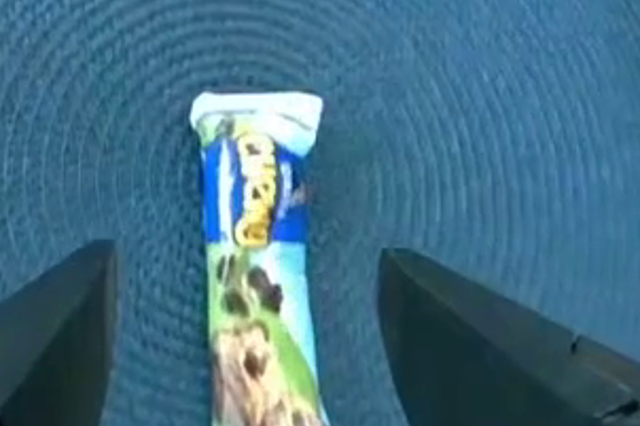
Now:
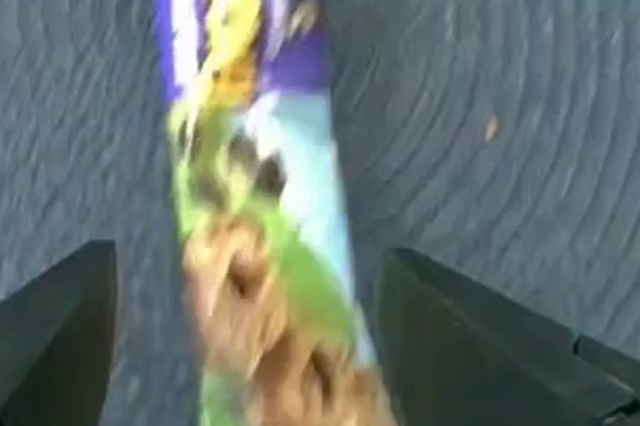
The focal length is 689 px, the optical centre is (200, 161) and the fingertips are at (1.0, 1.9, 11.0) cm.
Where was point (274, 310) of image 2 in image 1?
[271, 386]
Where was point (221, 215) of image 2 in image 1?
[243, 319]
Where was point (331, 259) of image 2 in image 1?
[307, 358]
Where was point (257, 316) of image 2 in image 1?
[260, 390]
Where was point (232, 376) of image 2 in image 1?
out of view
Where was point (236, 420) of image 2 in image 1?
out of view
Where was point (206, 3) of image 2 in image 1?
[241, 183]
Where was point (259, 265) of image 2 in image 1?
[264, 356]
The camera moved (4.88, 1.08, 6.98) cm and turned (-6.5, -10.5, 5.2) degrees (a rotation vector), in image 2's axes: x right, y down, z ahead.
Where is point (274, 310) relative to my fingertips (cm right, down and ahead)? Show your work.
Match in image 1: (271, 386)
Lens distortion: small
With the camera's turn undone = (271, 386) rotated by (6.5, 10.5, -5.2) degrees = (415, 296)
Parallax in x = 415 - 274 = 141 px
Pixels from centre = 415 - 200 = 215 px
Depth = (focal length * move right - pixels from centre * move ahead) / parallax = (689 * 4.88 - 215 * 6.98) / 141 = (3362.32 - 1500.7) / 141 = 1861.62 / 141 = 13.2 cm
Right of the camera = (x - centre x) * depth / focal length = (274 - 200) * 13.2 / 689 = 1.4 cm
Down from the camera = (y - centre y) * depth / focal length = (310 - 161) * 13.2 / 689 = 2.9 cm
From the fingertips = (right, down, depth) - fingertips = (1.4, 2.9, 13.2) - (1.0, 1.9, 11.0) = (0.4, 1.0, 2.2) cm
Between the fingers? no
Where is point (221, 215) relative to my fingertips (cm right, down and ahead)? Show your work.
Match in image 1: (243, 319)
Lens distortion: small
With the camera's turn undone = (243, 319) rotated by (6.5, 10.5, -5.2) degrees = (382, 232)
Parallax in x = 382 - 221 = 161 px
Pixels from centre = 382 - 200 = 182 px
Depth = (focal length * move right - pixels from centre * move ahead) / parallax = (689 * 4.88 - 182 * 6.98) / 161 = (3362.32 - 1270.36) / 161 = 2091.96 / 161 = 13.0 cm
Right of the camera = (x - centre x) * depth / focal length = (221 - 200) * 13.0 / 689 = 0.4 cm
Down from the camera = (y - centre y) * depth / focal length = (215 - 161) * 13.0 / 689 = 1.0 cm
From the fingertips = (right, down, depth) - fingertips = (0.4, 1.0, 13.0) - (1.0, 1.9, 11.0) = (-0.6, -0.9, 2.0) cm
Between the fingers? no
